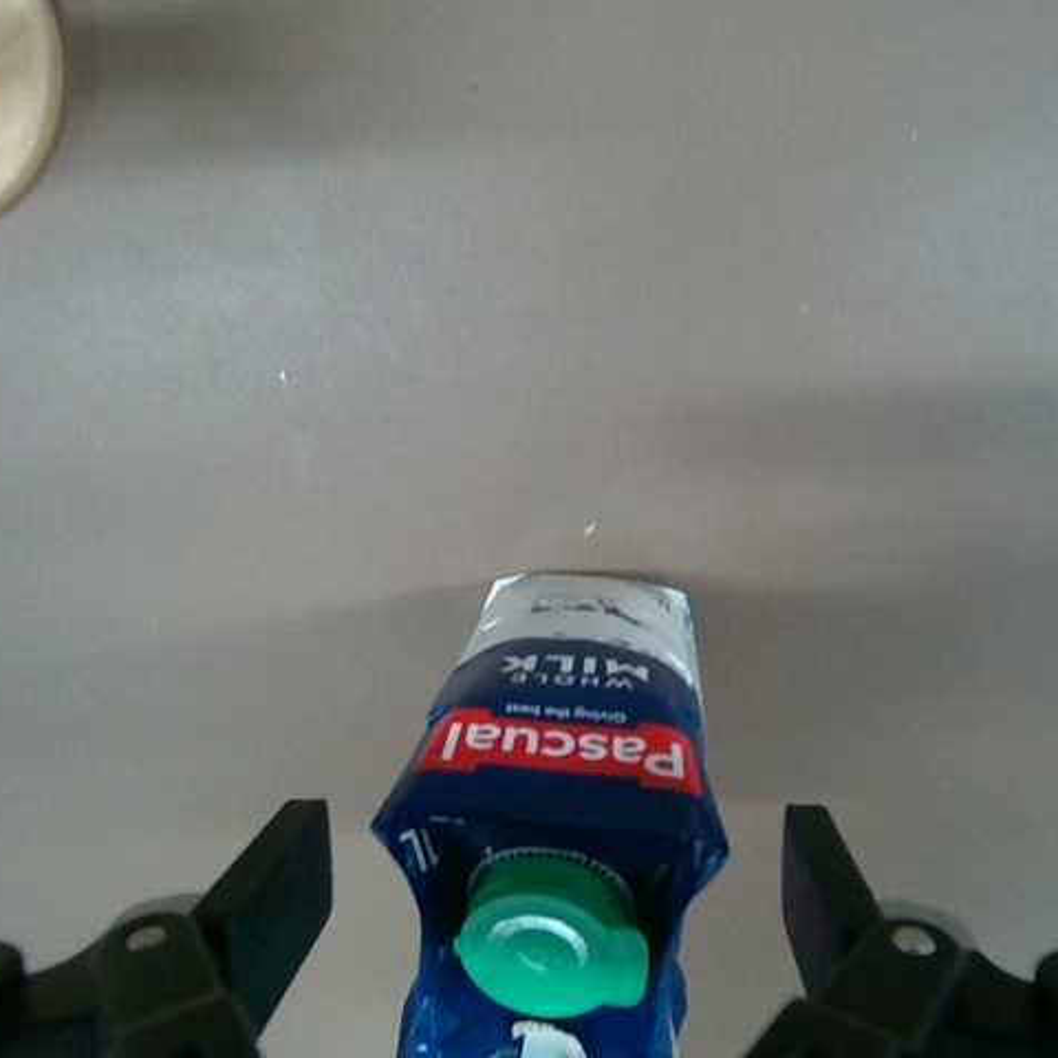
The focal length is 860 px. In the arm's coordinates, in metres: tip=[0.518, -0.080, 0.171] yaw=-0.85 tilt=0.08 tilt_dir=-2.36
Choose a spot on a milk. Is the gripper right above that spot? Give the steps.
Milk: at (563, 851)
Going straight down, the gripper lands at: (555, 861)
Offset right in the picture ~ 0.002 m
Offset up in the picture ~ 0.007 m
Picture right, in the arm's axes = (cos(yaw), sin(yaw)) = (cos(-0.85), sin(-0.85)) = (0.660, -0.751)
Picture up, in the arm's axes = (-sin(yaw), cos(yaw)) = (0.751, 0.660)
Move = offset right * picture right + offset up * picture up = 0.002 * (0.660, -0.751) + 0.007 * (0.751, 0.660) = (0.007, 0.003) m
New position = tip + move = (0.518, -0.080) + (0.007, 0.003) = (0.525, -0.077) m
Distance to move = sqrt(0.007**2 + 0.003**2) = 0.008 m
Lined up (within 0.02 m)? 0.008 < 0.02, so yes
